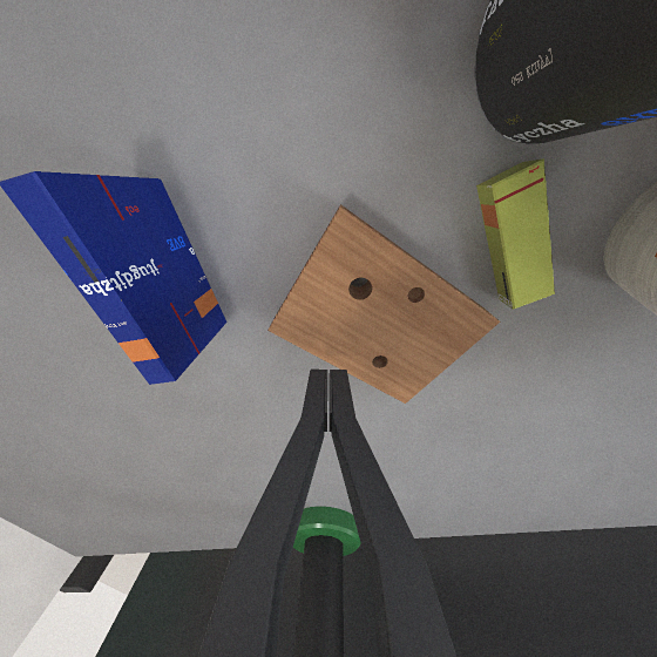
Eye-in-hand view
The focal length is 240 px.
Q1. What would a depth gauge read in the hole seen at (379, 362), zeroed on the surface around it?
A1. about 1.0cm

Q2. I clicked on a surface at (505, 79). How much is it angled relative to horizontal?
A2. about 90°

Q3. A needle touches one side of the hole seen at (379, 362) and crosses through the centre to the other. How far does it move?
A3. about 1.0cm

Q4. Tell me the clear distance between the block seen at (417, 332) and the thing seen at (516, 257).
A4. about 0.9cm

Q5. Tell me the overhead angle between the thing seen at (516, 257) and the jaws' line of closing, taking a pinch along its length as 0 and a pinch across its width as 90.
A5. about 62°

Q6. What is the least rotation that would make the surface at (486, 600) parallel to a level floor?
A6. about 90°

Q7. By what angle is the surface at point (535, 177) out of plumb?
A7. about 90°

